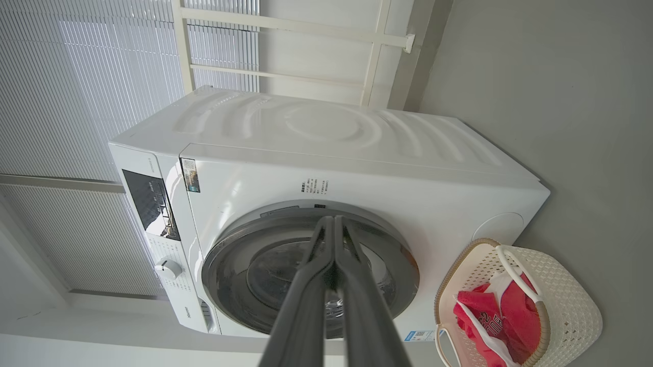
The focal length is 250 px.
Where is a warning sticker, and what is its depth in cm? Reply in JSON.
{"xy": [189, 169], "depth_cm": 43.8}
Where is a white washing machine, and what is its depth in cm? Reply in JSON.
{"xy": [243, 163], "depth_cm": 43.3}
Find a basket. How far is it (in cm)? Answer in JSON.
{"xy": [568, 310], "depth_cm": 34.5}
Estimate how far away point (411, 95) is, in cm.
113.8
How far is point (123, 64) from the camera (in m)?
1.280
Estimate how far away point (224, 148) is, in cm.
46.4
